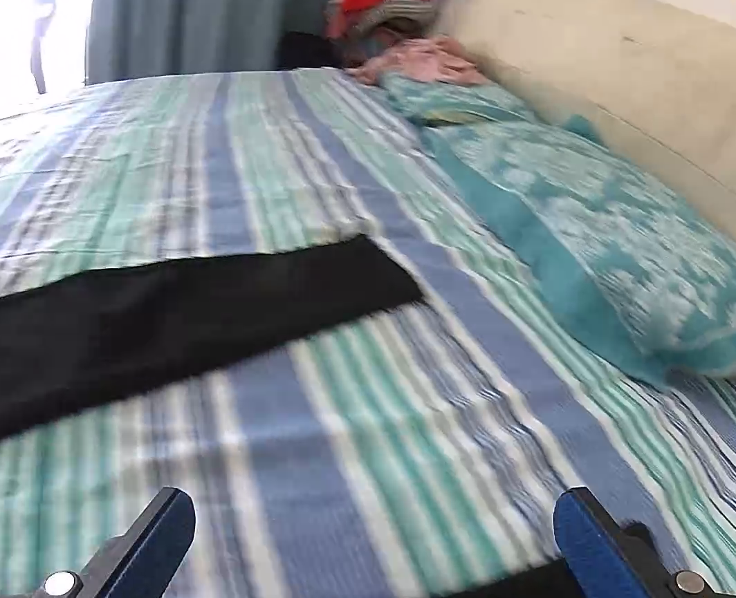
Prompt: Tell me the distance from the viewpoint to the cream headboard at (676, 99). In meters, please.
Response: Approx. 0.596 m.

Prompt: Okay, how far behind the teal pillow at (606, 238) does pixel (87, 182) sit in meters?
Response: Approx. 0.098 m.

Prompt: What's the camera depth reading for pixel (395, 58) in meters?
Response: Approx. 1.215 m.

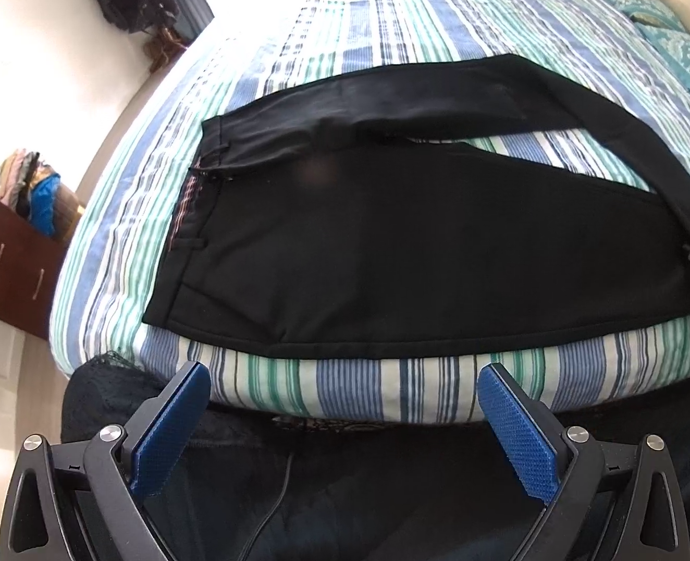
Prompt: Tell me the distance from the viewpoint to the striped bed at (398, 32). In meters, please.
Response: Approx. 0.479 m.

Prompt: What's the camera depth reading for the waistband at (185, 219) in meters?
Response: Approx. 0.336 m.

